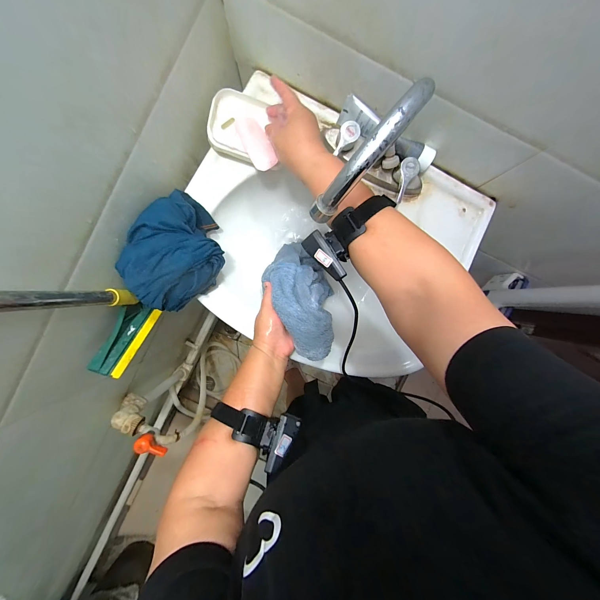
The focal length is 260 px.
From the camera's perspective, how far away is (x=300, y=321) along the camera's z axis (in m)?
0.380

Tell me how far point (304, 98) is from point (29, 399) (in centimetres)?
56.6

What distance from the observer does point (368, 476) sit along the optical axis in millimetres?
280

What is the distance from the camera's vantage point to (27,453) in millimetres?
394

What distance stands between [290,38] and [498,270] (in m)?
0.691

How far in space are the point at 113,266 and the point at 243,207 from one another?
0.724 ft

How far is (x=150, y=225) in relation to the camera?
33.5 cm

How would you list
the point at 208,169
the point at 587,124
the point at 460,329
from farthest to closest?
the point at 208,169
the point at 587,124
the point at 460,329

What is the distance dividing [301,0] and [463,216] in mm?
368

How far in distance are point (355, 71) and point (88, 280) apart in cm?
42.9

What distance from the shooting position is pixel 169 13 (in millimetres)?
264

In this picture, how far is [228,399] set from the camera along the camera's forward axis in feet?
1.106

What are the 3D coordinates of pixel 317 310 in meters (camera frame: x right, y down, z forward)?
(0.026, 0.016, 0.403)

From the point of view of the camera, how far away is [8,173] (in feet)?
0.696

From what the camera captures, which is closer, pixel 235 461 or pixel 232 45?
pixel 235 461

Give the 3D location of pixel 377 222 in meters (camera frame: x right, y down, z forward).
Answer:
(0.082, -0.082, 0.277)

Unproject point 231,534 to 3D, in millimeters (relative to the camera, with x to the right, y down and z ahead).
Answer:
(-65, 222, 248)

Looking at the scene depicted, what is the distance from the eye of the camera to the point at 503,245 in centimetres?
64.5

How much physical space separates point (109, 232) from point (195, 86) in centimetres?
22.8

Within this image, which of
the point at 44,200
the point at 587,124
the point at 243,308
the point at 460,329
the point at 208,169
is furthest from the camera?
the point at 243,308

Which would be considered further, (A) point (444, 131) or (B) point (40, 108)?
(A) point (444, 131)

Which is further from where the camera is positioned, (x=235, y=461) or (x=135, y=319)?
(x=135, y=319)

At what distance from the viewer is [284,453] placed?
32.6 cm
